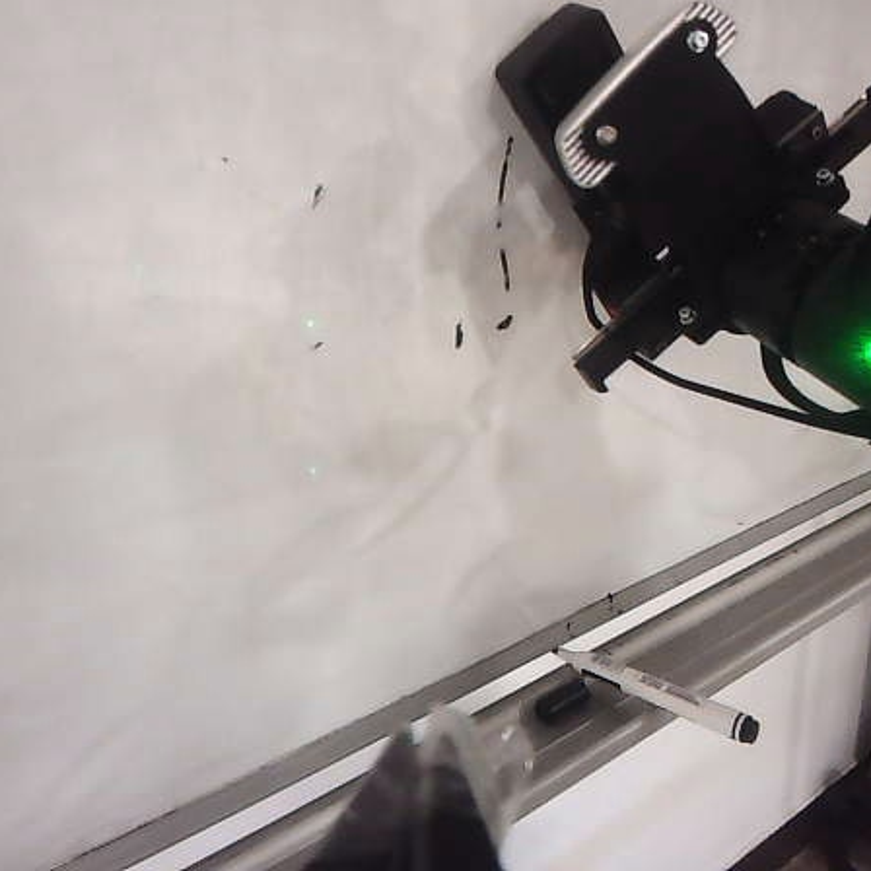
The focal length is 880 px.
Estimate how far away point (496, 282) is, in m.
0.436
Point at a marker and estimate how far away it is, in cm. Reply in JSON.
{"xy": [708, 714], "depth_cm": 48.3}
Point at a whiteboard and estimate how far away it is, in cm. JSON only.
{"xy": [207, 500], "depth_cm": 37.9}
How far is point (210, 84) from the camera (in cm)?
32.7
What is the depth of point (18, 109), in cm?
29.3
